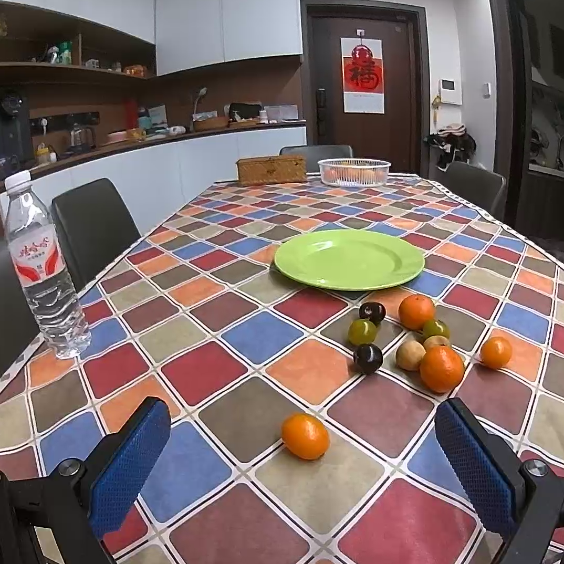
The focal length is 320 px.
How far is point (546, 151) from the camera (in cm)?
197.7
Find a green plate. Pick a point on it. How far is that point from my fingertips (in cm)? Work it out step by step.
Where the fingertips would meet: at (301, 392), depth: about 13.1 cm
Green plate: at (345, 258), depth: about 48.6 cm
Forward = object depth - fingertip depth = 48.6 - 13.1 = 35.5 cm
Right of the fingertips: about 6.6 cm
Down from the fingertips: about -11.1 cm
Distance = sqrt(forward^2 + right^2 + down^2) = sqrt(35.5^2 + 6.6^2 + (-11.1)^2) = 37.8 cm
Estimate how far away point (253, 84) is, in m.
1.93
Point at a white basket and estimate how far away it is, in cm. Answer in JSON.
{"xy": [351, 173], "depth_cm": 100.2}
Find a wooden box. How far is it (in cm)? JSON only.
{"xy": [278, 168], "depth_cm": 108.6}
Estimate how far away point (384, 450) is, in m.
0.21
